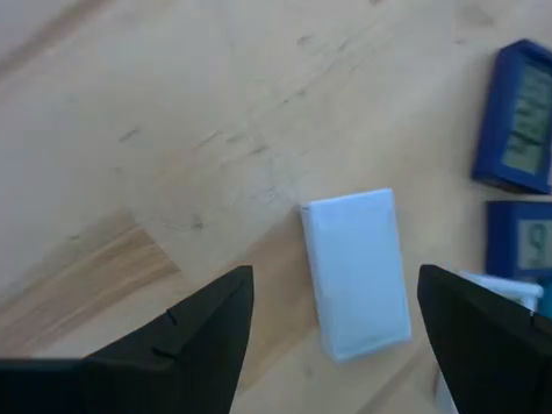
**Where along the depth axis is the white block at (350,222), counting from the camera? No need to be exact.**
About 14 cm.

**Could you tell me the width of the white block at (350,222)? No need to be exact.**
About 4 cm.

